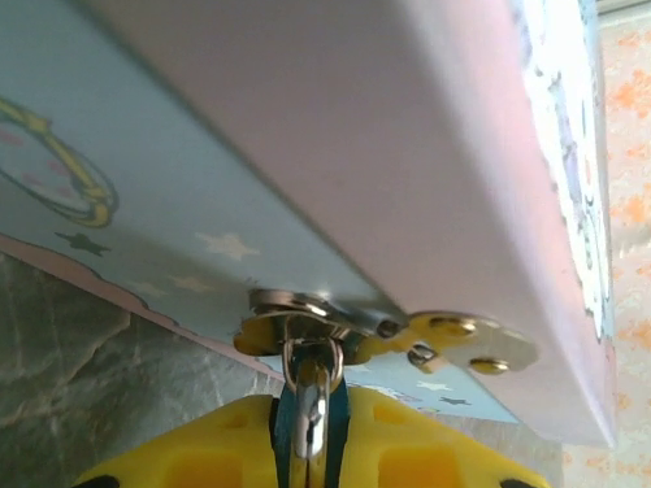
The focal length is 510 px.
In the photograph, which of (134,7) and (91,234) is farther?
(91,234)

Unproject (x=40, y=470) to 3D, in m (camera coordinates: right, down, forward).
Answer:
(-0.046, 0.036, 0.080)

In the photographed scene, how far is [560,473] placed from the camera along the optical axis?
1.784 ft

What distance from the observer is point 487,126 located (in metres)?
0.04

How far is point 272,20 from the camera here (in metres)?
0.03

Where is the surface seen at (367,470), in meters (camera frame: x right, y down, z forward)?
(0.005, 0.029, 0.067)

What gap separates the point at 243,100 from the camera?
3.7 cm

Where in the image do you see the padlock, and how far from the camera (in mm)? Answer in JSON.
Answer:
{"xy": [309, 419], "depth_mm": 69}

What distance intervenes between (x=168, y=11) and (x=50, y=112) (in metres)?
0.02

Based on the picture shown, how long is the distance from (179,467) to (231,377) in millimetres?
50

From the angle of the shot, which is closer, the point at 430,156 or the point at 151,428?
the point at 430,156

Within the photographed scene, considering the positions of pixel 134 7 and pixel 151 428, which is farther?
pixel 151 428

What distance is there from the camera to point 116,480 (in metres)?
0.06

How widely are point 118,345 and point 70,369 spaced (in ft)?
0.03

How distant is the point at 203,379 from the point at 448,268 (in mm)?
74

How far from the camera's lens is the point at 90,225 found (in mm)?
60

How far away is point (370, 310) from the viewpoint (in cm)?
7.0

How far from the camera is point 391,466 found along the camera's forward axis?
0.235ft
